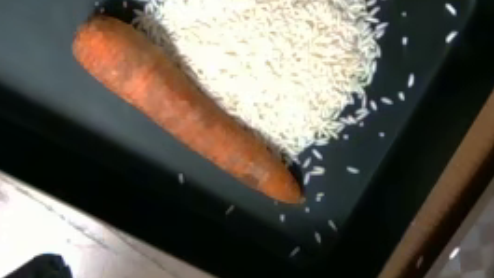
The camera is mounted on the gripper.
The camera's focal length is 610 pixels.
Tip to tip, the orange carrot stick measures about 125 millimeters.
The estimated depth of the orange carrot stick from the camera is 252 millimeters.
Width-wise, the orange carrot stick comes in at 23 millimeters.
